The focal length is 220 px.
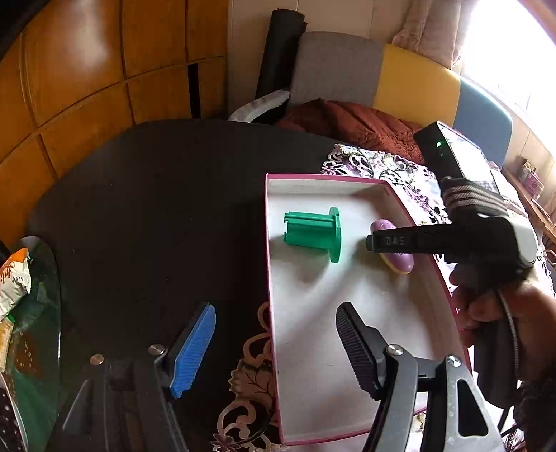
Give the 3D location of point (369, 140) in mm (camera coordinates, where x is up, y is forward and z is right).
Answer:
(264, 592, 274)

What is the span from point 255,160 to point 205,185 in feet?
0.341

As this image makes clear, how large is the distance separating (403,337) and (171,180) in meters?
0.391

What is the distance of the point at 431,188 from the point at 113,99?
100.6cm

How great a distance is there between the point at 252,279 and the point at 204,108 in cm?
116.5

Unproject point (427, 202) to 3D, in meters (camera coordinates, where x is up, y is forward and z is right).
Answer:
(0.050, 0.339, 0.277)

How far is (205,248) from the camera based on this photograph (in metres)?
0.242

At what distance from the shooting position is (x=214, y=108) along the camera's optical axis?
1.151 metres

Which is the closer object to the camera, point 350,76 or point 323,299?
point 323,299

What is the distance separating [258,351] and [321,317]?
2.58 inches

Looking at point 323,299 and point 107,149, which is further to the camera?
point 107,149

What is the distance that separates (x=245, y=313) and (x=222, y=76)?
1383 millimetres

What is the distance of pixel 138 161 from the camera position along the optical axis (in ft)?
1.263

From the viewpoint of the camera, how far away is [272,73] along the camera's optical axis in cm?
91.2

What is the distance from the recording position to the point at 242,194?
0.312m

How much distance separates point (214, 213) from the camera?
0.282 meters

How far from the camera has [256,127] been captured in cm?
50.0

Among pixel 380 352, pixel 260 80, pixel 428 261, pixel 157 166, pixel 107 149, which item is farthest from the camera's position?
pixel 260 80

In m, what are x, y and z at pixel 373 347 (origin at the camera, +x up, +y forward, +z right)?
(-0.047, 0.071, 0.038)

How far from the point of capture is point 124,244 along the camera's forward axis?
9.42 inches

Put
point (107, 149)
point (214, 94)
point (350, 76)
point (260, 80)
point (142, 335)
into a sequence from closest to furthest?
point (142, 335), point (107, 149), point (350, 76), point (260, 80), point (214, 94)

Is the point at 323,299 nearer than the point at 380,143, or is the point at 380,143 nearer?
the point at 323,299

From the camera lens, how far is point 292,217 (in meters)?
0.230
